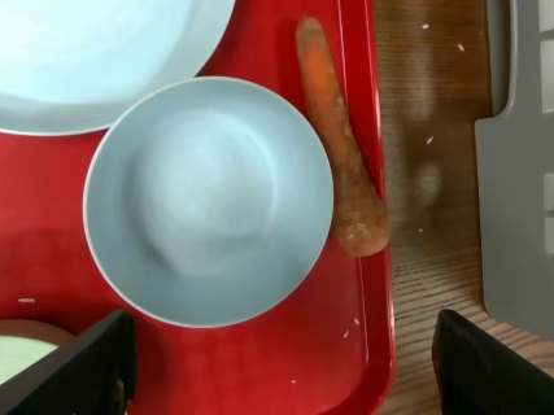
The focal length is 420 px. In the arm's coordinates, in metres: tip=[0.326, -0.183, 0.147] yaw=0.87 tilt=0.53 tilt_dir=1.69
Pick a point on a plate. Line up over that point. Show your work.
Plate: pixel (30, 36)
Where the gripper would land: (185, 221)
Error right in the image: about -0.074 m
Error up in the image: about 0.094 m
Image right, in the arm's axes = (cos(yaw), sin(yaw)) = (cos(0.87), sin(0.87)) = (0.645, 0.764)
Image up, in the arm's axes = (-sin(yaw), cos(yaw)) = (-0.764, 0.645)
Move = error right * image right + error up * image up = -0.074 * (0.645, 0.764) + 0.094 * (-0.764, 0.645) = (-0.120, 0.004) m
Target = tip + move = (0.326, -0.183) + (-0.120, 0.004) = (0.206, -0.179) m
Length of the move = sqrt((-0.120)^2 + 0.004^2) = 0.120 m
Lined up already (within 0.02 m)? 0.120 >= 0.02, so no
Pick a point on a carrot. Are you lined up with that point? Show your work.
Carrot: pixel (361, 219)
Where the gripper would land: (185, 221)
Error right in the image: about 0.094 m
Error up in the image: about 0.001 m
Image right, in the arm's axes = (cos(yaw), sin(yaw)) = (cos(0.87), sin(0.87)) = (0.645, 0.764)
Image up, in the arm's axes = (-sin(yaw), cos(yaw)) = (-0.764, 0.645)
Move = error right * image right + error up * image up = 0.094 * (0.645, 0.764) + 0.001 * (-0.764, 0.645) = (0.060, 0.072) m
Target = tip + move = (0.326, -0.183) + (0.060, 0.072) = (0.386, -0.111) m
Length of the move = sqrt(0.060^2 + 0.072^2) = 0.094 m
Lined up (within 0.02 m)? 0.094 >= 0.02, so no
